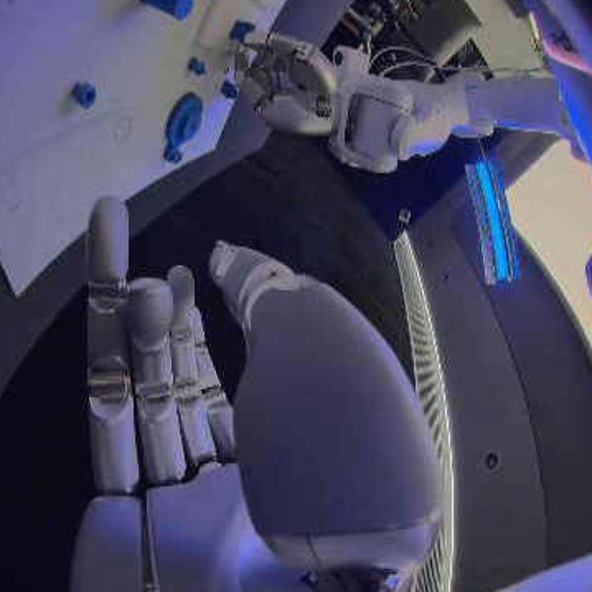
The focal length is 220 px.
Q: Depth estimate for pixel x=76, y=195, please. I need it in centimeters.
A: Approximately 13.6 centimeters.
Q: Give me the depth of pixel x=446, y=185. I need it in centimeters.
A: Roughly 251.6 centimeters from the viewpoint.
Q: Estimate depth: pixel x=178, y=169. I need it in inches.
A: Its depth is about 12.9 inches.
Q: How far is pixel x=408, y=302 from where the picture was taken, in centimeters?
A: The depth is 219.8 centimeters.
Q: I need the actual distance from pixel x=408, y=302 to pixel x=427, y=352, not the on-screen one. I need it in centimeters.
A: My estimate is 58.7 centimeters.
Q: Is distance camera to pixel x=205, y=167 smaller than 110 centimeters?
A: Yes
